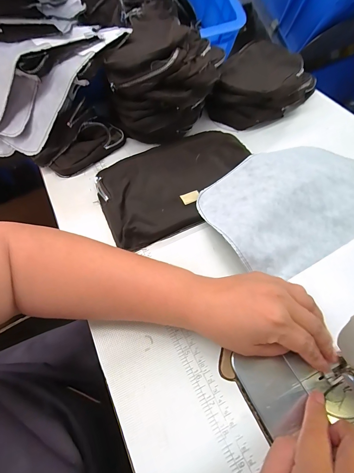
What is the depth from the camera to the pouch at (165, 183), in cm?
39.4
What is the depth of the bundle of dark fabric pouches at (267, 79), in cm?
47.2
